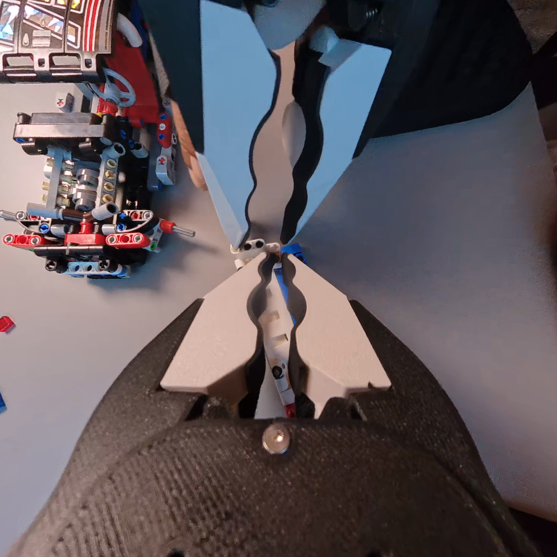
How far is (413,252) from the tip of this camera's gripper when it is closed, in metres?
0.104

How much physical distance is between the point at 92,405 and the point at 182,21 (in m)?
0.204

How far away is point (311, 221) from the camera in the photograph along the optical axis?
0.179 meters

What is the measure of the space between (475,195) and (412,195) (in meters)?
0.050

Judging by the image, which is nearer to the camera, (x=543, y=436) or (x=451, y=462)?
(x=451, y=462)

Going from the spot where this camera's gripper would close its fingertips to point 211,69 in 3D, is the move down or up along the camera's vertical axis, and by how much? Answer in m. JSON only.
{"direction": "up", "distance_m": 0.052}

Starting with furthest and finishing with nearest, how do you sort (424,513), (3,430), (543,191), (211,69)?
(543,191), (3,430), (211,69), (424,513)

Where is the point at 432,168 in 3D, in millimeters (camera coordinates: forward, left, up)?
(187, -124, 88)

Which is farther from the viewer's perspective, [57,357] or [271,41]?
[57,357]

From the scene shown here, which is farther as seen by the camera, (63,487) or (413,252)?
(413,252)

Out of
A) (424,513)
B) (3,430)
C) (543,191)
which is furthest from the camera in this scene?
(543,191)

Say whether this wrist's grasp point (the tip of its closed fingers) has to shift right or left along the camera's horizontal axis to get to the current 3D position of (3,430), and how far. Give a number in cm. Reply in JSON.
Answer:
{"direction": "left", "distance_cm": 17.8}

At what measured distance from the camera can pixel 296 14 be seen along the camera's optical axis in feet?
0.277

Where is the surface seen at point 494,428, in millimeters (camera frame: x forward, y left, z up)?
(153, -141, -98)

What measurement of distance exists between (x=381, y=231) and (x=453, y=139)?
103 mm

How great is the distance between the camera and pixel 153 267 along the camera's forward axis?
0.565 ft

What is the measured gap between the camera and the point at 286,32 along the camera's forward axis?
0.290 ft

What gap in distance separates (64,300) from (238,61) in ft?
0.618

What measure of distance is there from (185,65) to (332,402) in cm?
10.6

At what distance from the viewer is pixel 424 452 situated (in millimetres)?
50

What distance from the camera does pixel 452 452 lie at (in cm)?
5.2

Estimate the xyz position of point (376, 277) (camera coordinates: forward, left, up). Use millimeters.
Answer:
(172, -72, 1)

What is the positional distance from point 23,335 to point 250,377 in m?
0.192

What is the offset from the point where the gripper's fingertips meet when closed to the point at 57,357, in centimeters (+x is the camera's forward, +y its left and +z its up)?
(0.7, 15.2, -6.9)

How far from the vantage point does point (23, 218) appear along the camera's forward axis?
148mm

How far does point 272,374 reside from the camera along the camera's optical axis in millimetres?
159

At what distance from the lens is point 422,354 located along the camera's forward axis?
16.2 cm
